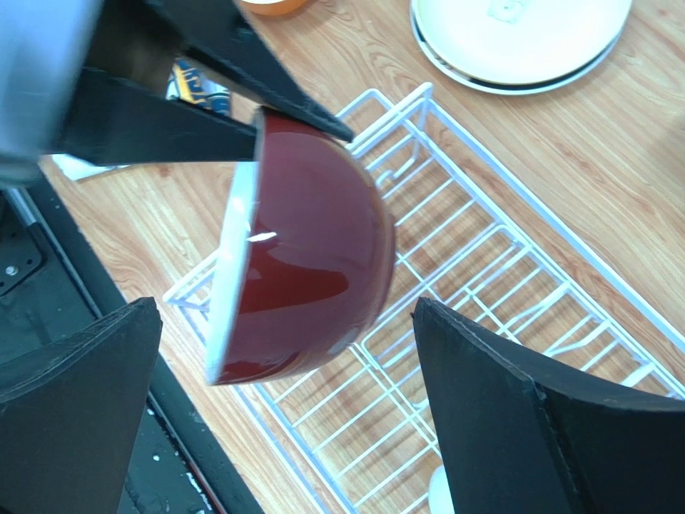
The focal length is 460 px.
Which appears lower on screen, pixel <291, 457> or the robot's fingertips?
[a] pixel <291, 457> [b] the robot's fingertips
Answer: a
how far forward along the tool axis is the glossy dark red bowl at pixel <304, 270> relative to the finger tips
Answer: 1.0 centimetres
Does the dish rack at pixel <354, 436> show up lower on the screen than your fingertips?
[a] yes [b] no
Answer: a
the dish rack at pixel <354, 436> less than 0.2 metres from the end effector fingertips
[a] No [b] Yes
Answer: a
